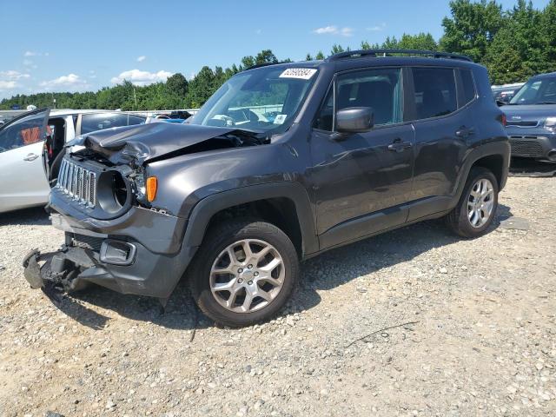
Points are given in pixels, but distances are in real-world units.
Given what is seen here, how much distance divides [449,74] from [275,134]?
240cm

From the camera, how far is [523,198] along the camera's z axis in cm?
690

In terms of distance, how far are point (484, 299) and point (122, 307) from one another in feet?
9.73

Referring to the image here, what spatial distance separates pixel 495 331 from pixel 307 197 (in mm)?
1659

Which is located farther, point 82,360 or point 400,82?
point 400,82

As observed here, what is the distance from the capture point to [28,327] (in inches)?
136

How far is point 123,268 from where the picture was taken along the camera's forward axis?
117 inches

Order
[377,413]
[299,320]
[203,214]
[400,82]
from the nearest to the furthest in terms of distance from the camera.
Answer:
[377,413] < [203,214] < [299,320] < [400,82]

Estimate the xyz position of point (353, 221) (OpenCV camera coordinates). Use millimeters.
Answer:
(635, 106, 3838)

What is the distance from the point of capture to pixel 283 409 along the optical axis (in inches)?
100

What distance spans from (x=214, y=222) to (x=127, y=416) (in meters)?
1.35

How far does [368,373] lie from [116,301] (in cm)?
216

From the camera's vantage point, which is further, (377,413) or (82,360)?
(82,360)

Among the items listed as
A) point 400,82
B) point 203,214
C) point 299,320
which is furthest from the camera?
point 400,82

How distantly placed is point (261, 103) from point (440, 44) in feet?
241

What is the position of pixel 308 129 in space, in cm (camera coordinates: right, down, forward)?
(24, -62, 355)

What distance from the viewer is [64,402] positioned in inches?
104

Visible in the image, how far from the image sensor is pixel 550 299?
12.2ft

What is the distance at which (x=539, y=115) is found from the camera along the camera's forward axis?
8227mm

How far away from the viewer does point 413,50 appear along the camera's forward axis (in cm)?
439

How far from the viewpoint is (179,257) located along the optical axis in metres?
2.96

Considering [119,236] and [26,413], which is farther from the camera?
[119,236]

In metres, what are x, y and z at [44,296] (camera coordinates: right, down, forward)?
(-2.01, 0.76, 3.91)
